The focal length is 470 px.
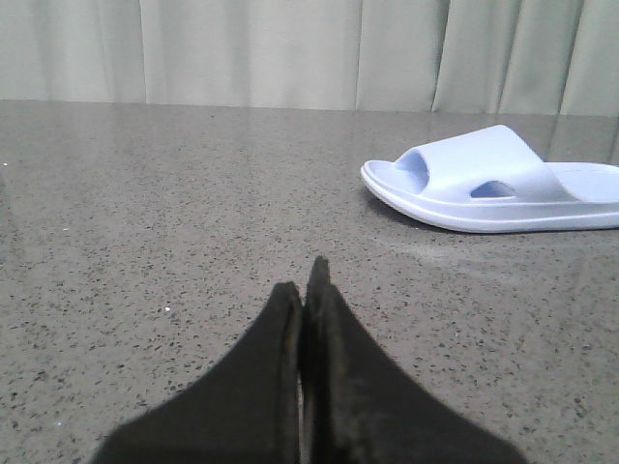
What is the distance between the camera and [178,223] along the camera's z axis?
35.5 cm

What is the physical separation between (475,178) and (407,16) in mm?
406

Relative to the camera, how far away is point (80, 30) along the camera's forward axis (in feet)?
2.227

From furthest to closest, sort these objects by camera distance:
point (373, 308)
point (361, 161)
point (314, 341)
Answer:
point (361, 161)
point (373, 308)
point (314, 341)

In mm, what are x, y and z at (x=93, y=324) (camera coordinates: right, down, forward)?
(-112, 59, 247)

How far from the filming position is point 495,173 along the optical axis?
0.348 meters

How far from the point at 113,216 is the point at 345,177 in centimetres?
21.0

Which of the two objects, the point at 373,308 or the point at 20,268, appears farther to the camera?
the point at 20,268

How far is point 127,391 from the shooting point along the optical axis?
206 millimetres

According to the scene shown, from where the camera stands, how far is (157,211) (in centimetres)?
37.5

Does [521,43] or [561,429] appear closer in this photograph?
[561,429]

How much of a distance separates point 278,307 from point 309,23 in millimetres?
645

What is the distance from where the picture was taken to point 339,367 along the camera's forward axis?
0.082 m

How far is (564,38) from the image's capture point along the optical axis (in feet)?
2.293

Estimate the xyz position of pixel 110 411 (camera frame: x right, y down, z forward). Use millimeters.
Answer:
(-82, 82, 196)

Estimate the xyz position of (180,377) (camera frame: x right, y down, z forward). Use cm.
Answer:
(-5.8, 7.5, 21.3)

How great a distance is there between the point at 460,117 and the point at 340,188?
0.356m

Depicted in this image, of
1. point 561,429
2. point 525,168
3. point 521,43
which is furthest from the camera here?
point 521,43

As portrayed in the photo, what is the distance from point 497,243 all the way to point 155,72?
1.854ft

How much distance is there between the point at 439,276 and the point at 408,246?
0.040 m

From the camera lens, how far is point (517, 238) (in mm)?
348

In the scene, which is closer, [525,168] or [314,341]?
[314,341]

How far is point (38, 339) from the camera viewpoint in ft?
0.770
